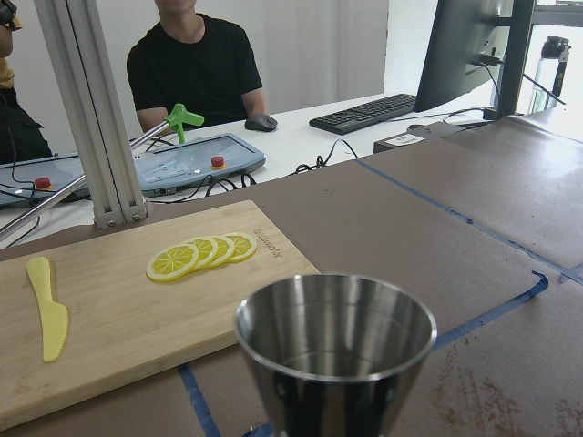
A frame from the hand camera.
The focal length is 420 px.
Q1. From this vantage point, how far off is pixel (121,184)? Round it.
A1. 55 cm

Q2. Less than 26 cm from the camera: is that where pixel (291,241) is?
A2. no

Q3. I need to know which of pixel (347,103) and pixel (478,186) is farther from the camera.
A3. pixel (347,103)

